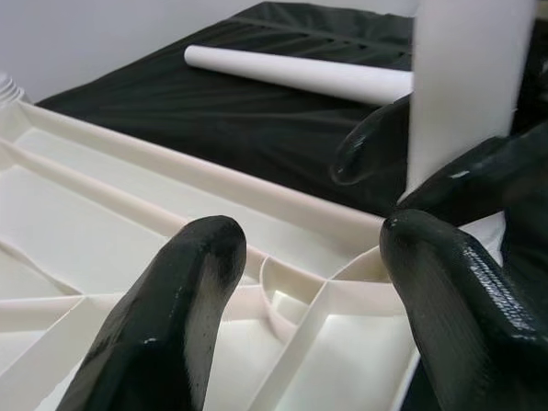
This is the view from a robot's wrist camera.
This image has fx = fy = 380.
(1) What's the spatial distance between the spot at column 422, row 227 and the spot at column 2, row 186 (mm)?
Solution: about 330 mm
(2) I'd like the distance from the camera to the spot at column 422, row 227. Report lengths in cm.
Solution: about 8.4 cm
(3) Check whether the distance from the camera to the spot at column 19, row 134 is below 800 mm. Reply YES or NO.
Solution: YES
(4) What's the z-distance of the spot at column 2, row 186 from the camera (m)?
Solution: about 0.299 m
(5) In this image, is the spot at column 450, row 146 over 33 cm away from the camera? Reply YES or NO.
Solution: NO
